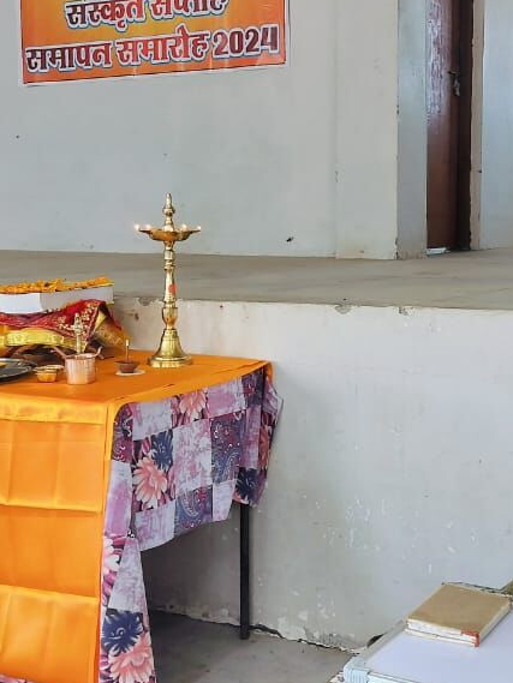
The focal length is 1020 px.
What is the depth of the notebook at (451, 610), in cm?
150.5
